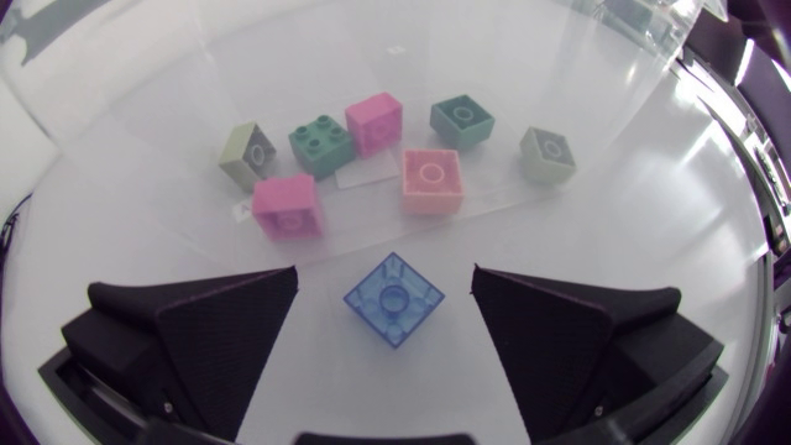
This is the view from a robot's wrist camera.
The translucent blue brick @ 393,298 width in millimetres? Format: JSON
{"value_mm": 30}
